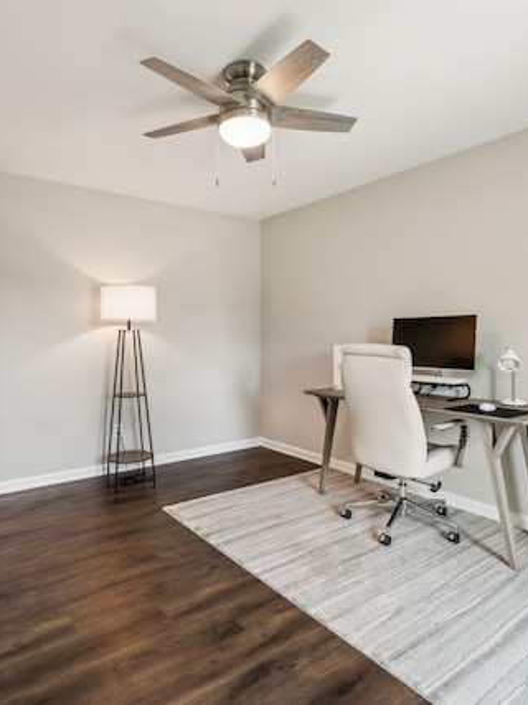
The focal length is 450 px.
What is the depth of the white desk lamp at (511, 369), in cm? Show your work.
Edge pixels: (508, 346), (516, 406)
Real size ≈ 35.6 cm
Apparent size = √((516 - 508)² + (406 - 346)²) = 61 px
Distance from the camera = focal length × real size / apparent size = 450 × 35.6 / 61 = 262.6 cm
